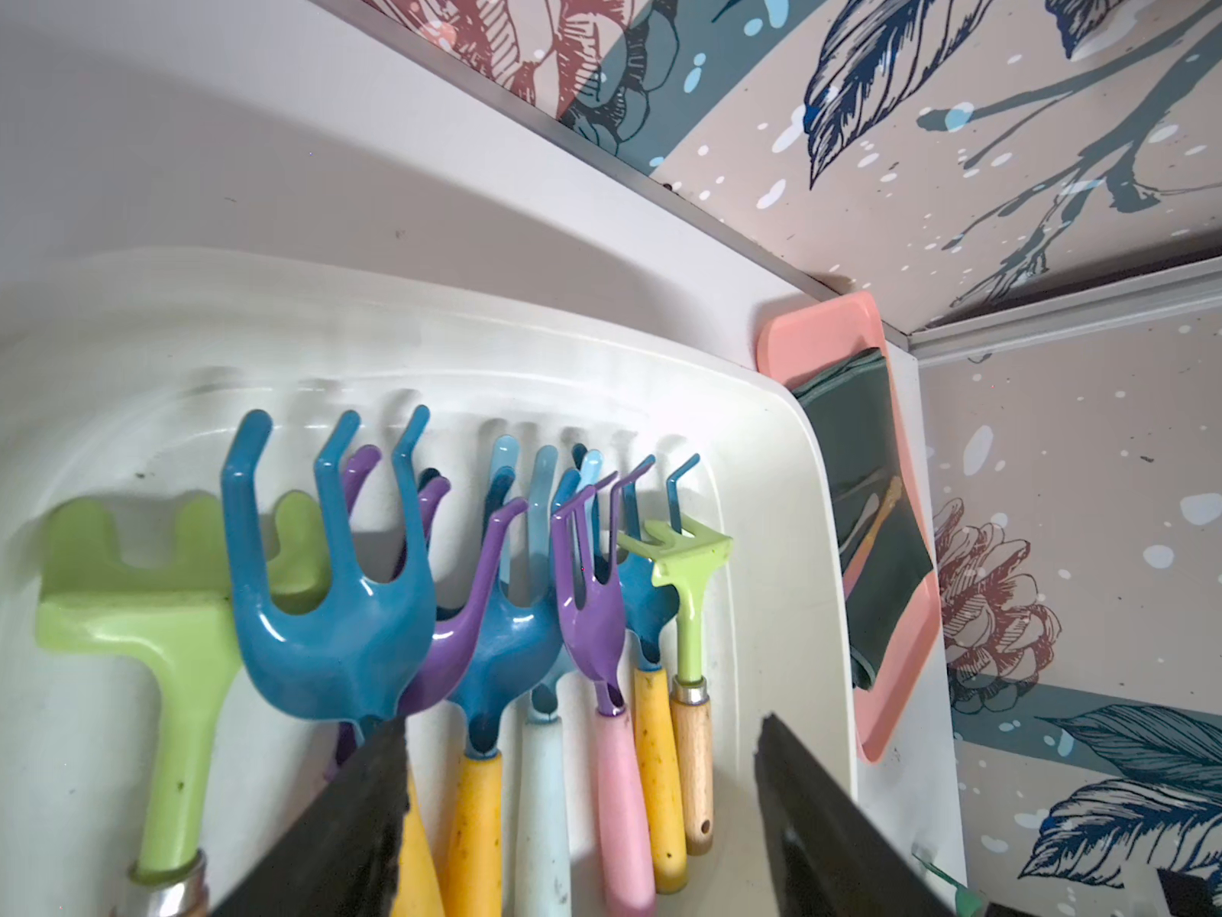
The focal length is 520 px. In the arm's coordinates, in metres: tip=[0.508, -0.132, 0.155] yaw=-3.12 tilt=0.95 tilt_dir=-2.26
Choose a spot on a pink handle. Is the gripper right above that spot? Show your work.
Pink handle: pixel (624, 835)
Spot straight below the gripper: (365, 656)
Error right in the image ~ 0.127 m
Error up in the image ~ -0.090 m
Image right, in the arm's axes = (cos(yaw), sin(yaw)) = (cos(-3.12), sin(-3.12)) = (-1.000, -0.022)
Image up, in the arm's axes = (-sin(yaw), cos(yaw)) = (0.022, -1.000)
Move = error right * image right + error up * image up = 0.127 * (-1.000, -0.022) + (-0.090) * (0.022, -1.000) = (-0.129, 0.087) m
New position = tip + move = (0.508, -0.132) + (-0.129, 0.087) = (0.379, -0.045) m
Distance to move = sqrt((-0.129)**2 + 0.087**2) = 0.156 m
Lined up (within 0.02 m)? 0.156 >= 0.02, so no
